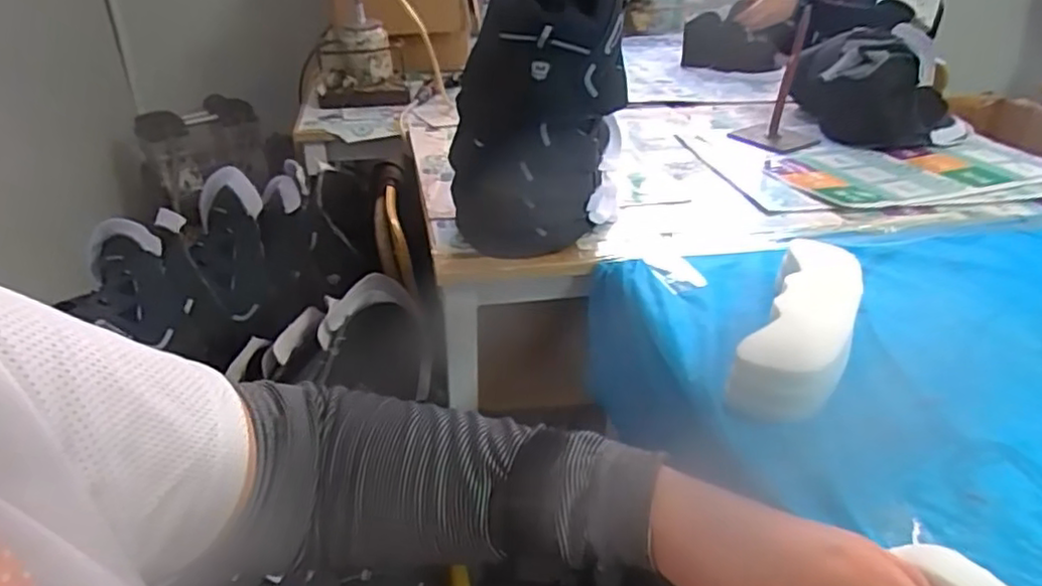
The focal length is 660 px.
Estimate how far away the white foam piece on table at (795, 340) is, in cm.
64.2
